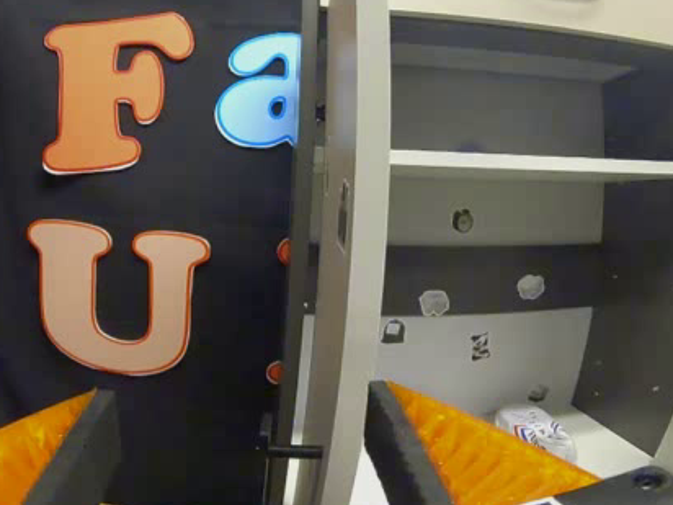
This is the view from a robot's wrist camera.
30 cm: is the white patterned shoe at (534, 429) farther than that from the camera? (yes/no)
Yes

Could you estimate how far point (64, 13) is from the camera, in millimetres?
753 mm

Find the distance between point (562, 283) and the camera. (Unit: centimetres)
83.7 cm

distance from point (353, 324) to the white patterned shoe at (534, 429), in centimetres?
57.9 cm

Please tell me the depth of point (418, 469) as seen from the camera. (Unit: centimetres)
11.6 cm

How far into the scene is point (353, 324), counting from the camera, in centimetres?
22.4 cm

